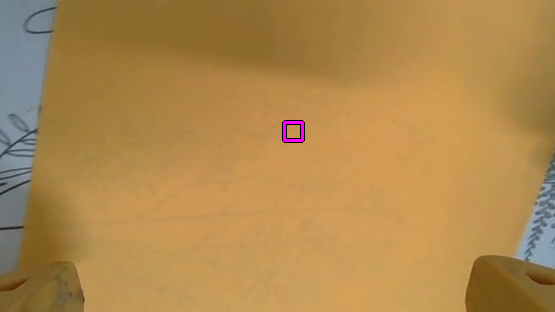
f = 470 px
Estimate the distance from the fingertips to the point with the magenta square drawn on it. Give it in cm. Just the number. 4.1
